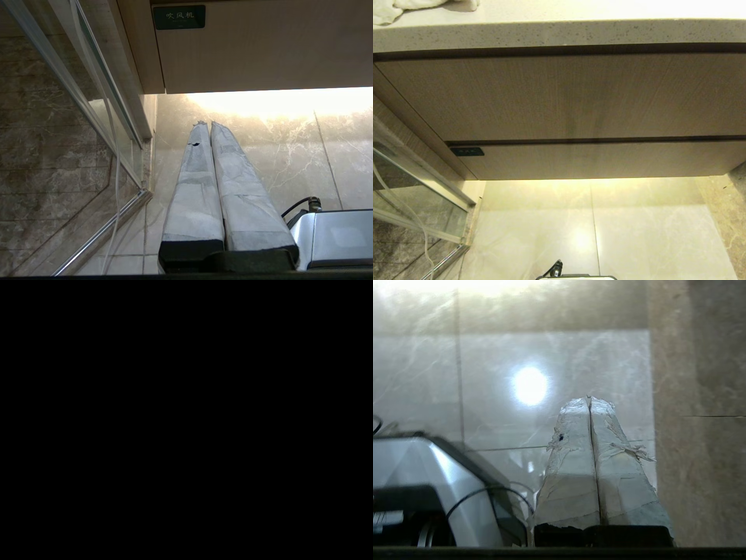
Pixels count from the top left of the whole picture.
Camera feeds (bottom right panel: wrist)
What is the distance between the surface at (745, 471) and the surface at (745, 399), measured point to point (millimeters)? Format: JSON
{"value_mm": 127}
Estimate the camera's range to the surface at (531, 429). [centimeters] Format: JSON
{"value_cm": 71.4}
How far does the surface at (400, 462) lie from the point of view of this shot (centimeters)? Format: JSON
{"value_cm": 46.1}
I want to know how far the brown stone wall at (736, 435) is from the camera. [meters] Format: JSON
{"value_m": 0.433}
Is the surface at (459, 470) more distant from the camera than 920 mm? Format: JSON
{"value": false}
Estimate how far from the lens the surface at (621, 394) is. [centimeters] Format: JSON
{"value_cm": 70.9}
